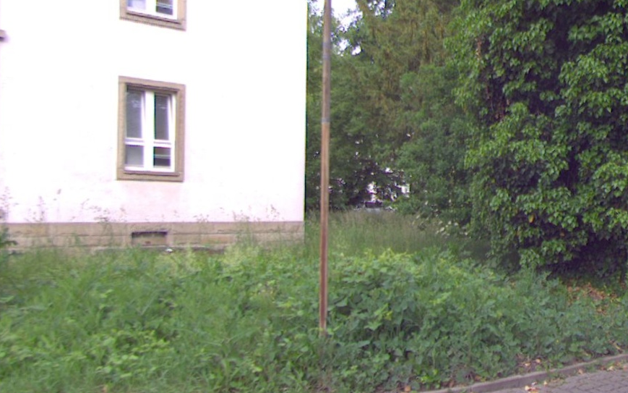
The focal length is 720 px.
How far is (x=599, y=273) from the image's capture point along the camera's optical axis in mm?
9031

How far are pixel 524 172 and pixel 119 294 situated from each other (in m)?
4.91

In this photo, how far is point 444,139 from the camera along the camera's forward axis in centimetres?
1301

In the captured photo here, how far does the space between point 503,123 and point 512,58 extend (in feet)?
2.60

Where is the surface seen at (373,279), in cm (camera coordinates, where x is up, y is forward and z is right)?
(-73, 653, 55)

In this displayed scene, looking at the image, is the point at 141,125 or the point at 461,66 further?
the point at 141,125

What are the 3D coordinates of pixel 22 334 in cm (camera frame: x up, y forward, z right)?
(-100, 596, -215)

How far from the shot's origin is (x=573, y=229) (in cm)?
857

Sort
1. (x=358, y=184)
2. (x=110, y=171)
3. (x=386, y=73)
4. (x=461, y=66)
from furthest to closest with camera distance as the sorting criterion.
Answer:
1. (x=358, y=184)
2. (x=386, y=73)
3. (x=110, y=171)
4. (x=461, y=66)

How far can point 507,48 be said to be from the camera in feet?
29.2

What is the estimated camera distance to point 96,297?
6.74 meters

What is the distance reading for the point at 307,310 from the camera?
5911 mm

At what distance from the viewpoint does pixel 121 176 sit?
17.3 metres

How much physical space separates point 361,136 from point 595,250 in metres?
22.8

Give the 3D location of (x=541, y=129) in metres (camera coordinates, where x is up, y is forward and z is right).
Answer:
(0.81, 8.62, 2.83)

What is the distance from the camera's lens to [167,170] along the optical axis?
1798 centimetres

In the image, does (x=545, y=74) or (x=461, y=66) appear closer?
(x=545, y=74)

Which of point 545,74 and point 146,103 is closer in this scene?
point 545,74

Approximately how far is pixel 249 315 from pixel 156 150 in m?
12.3

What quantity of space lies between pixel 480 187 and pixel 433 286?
324 cm

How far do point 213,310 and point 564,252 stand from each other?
15.2 feet

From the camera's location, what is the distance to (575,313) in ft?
21.5

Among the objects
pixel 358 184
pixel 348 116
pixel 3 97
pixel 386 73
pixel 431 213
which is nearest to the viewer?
pixel 431 213
